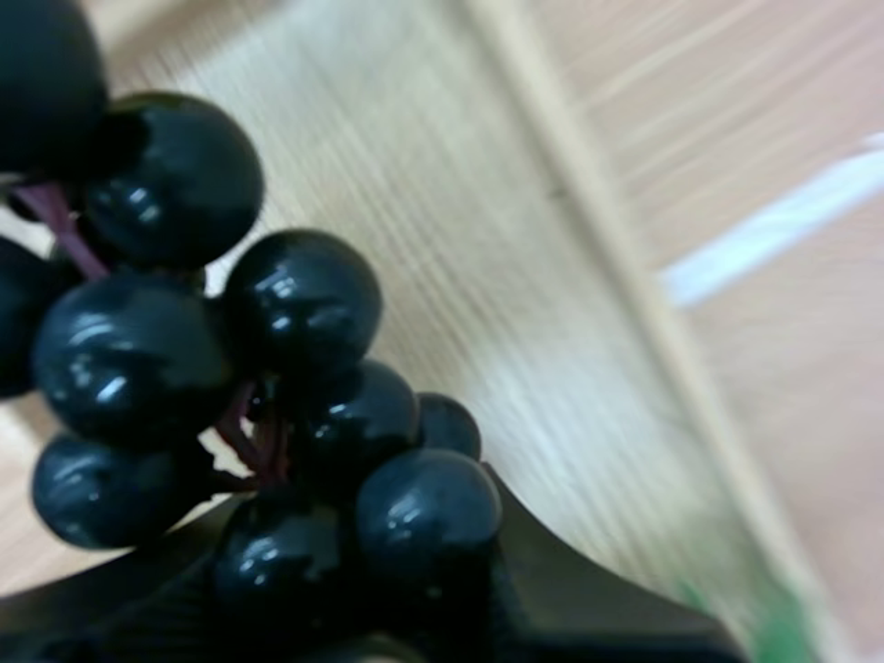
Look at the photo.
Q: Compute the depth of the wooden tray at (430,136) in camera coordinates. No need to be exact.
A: Its depth is about 14 centimeters.
